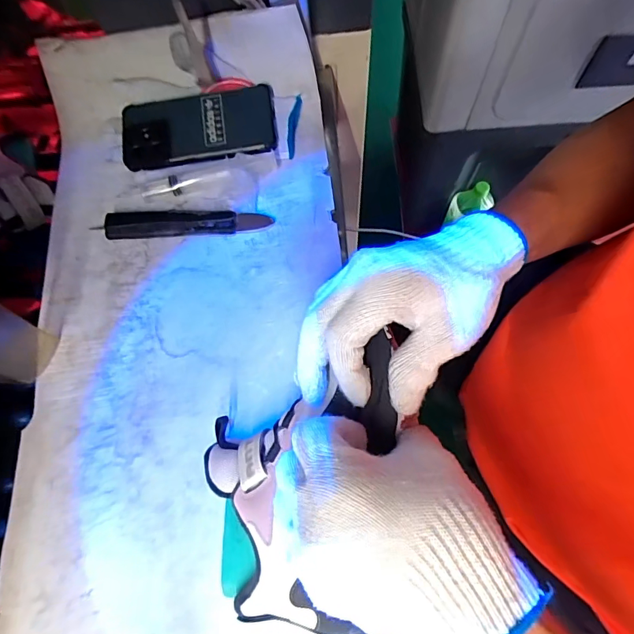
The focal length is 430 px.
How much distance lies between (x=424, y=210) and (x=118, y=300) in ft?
2.562

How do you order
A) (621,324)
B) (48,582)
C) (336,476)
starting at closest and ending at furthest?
1. (336,476)
2. (621,324)
3. (48,582)

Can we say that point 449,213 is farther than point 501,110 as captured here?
Yes

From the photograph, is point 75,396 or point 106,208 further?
point 106,208

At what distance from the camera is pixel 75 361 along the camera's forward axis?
403 millimetres

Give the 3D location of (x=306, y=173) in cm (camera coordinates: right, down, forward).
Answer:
(-1.2, -15.4, 46.4)

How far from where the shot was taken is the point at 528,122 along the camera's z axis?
749mm

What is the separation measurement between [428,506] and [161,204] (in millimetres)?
387

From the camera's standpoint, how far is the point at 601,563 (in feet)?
0.914

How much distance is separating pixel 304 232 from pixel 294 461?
0.822 feet

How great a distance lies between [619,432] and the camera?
0.278m

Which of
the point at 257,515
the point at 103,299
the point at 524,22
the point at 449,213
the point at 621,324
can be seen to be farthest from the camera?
the point at 449,213

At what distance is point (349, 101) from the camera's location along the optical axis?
0.592 m

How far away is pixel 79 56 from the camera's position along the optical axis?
47.7 cm

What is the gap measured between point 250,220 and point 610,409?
1.122ft

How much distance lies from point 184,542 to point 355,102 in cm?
55.9

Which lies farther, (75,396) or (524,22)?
(524,22)

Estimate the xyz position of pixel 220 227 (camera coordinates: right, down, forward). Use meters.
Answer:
(-0.097, -0.090, 0.434)

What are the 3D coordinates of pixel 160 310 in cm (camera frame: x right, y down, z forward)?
(-15.2, -0.7, 41.9)

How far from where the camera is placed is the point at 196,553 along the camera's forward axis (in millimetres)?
345

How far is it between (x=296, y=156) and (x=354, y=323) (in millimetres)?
273

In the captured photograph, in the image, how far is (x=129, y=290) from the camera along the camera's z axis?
1.401ft

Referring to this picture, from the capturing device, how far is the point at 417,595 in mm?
207
